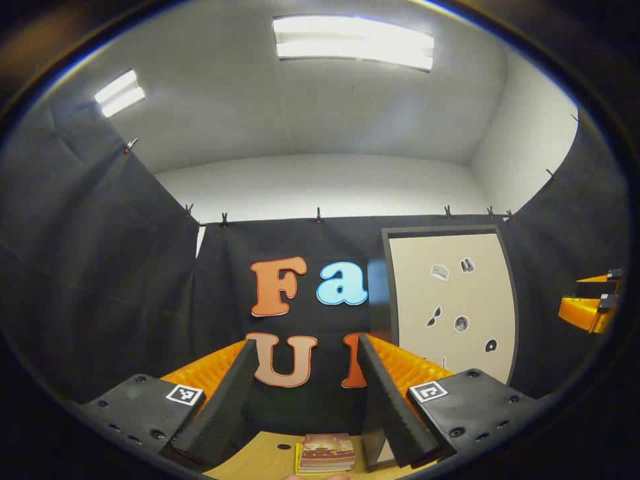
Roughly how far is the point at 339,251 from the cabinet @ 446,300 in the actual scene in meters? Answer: ~0.73 meters.
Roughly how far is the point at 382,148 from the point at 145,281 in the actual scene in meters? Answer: ~2.45 meters.
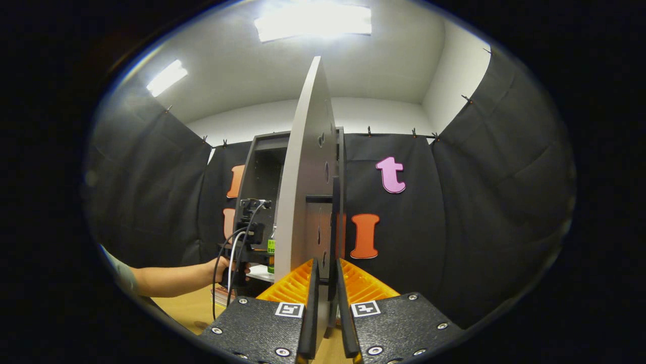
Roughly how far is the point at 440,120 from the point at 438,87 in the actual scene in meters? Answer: ~0.49 meters.
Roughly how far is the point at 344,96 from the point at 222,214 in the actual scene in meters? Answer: ~2.22 meters.
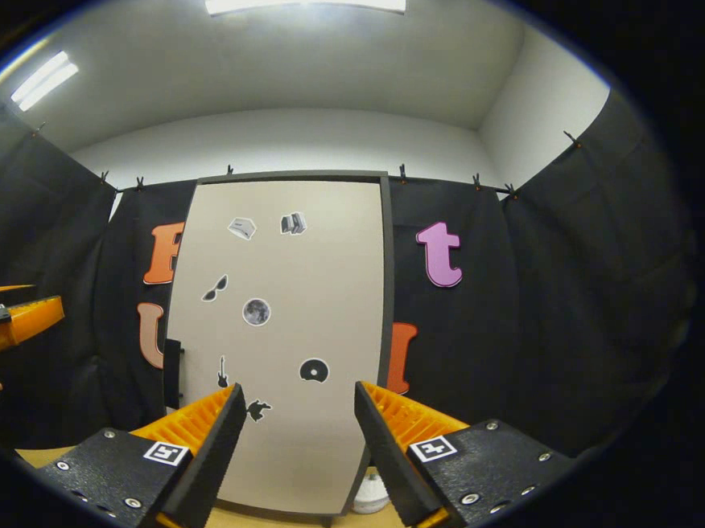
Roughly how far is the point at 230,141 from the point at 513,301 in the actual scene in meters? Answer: ~2.16 meters.
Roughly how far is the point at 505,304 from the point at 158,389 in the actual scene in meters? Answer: ~1.46 meters.
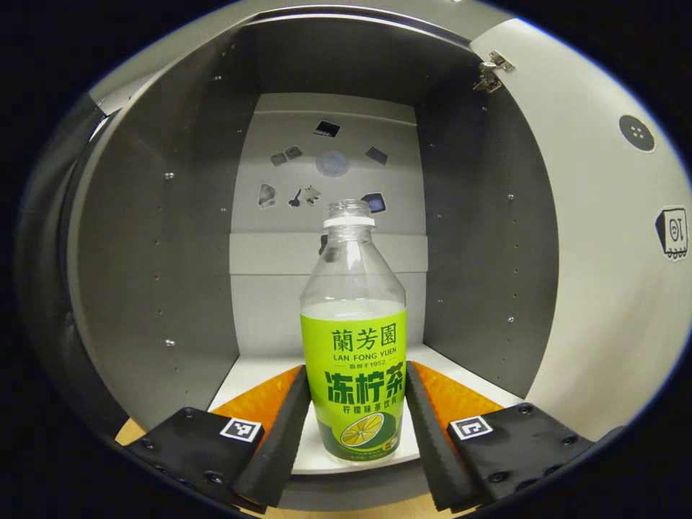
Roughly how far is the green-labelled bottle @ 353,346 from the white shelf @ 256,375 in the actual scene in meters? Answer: ~0.26 meters.
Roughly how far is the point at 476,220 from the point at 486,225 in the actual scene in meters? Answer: ~0.02 meters.
